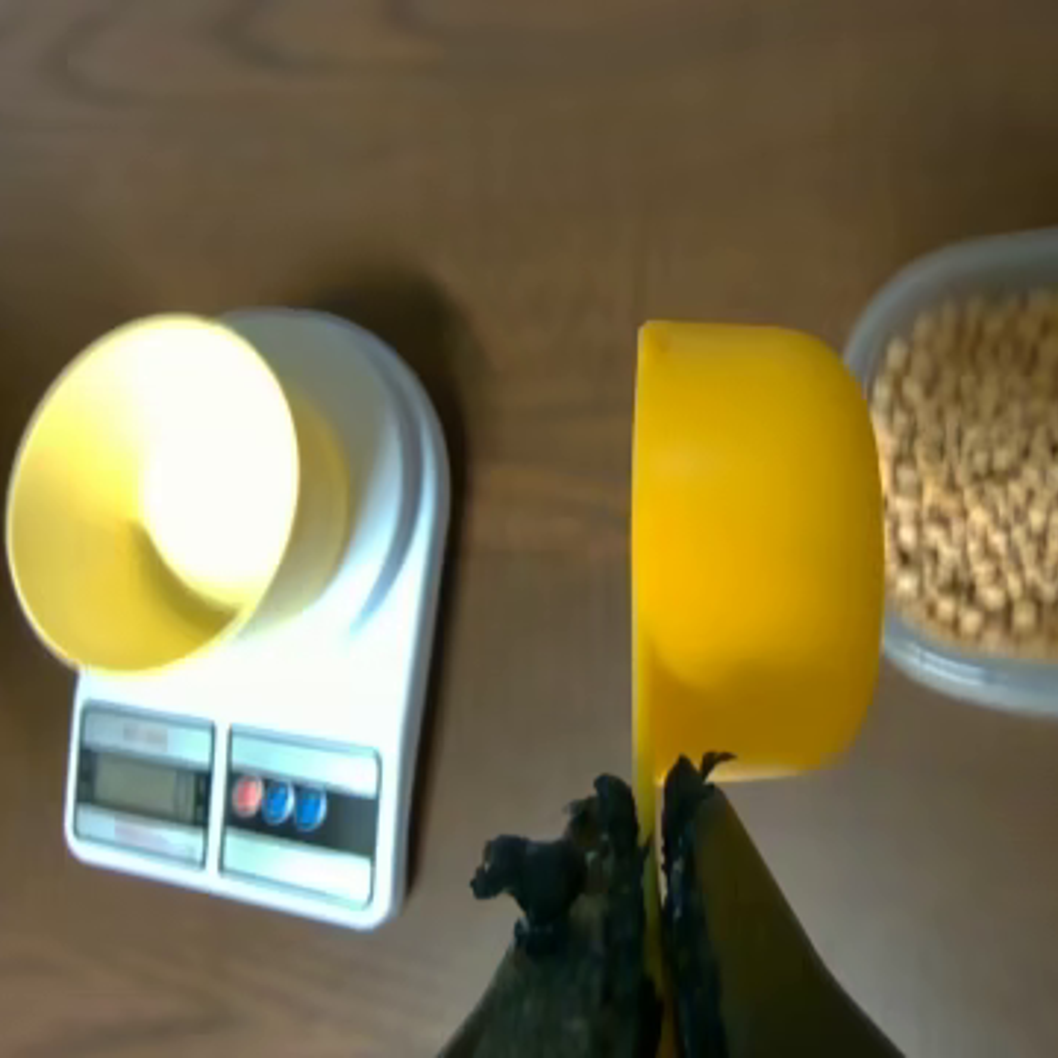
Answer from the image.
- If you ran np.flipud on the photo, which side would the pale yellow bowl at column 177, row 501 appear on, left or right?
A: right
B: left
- B
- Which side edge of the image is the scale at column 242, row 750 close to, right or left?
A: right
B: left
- B
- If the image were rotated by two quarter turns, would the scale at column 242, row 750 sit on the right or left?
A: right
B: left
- A
